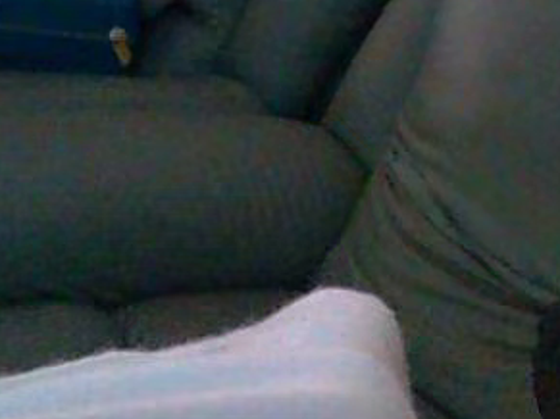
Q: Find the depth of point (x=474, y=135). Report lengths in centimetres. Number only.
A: 78.2
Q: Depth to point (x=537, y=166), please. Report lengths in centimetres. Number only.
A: 72.7
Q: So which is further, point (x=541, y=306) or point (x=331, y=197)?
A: point (x=331, y=197)
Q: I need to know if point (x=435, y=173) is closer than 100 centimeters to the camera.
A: Yes
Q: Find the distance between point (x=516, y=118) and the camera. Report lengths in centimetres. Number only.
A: 75.1
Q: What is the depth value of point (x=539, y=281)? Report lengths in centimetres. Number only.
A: 70.9
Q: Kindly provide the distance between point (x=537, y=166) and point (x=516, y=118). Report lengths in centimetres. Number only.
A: 5.6
